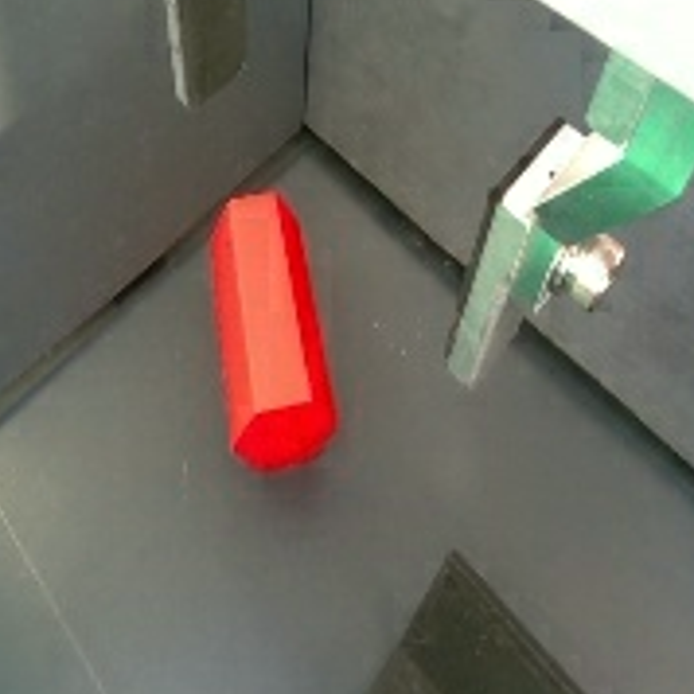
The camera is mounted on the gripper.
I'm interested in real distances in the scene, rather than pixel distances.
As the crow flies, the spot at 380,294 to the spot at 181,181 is 13 cm.
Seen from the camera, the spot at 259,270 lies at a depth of 30 cm.
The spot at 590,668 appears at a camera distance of 28 cm.
